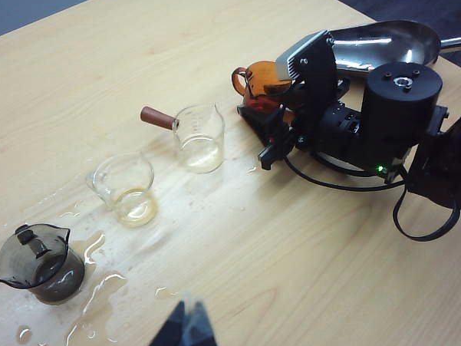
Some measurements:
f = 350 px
If the end effector travels 50 centimeters straight along where it's pointed, does it stop short of the cup located at (x=122, y=179)?
1) No 2) Yes
=> 1
Does the cup located at (x=122, y=179) sit on the left-hand side of the gripper in this picture?
1) No 2) Yes
=> 2
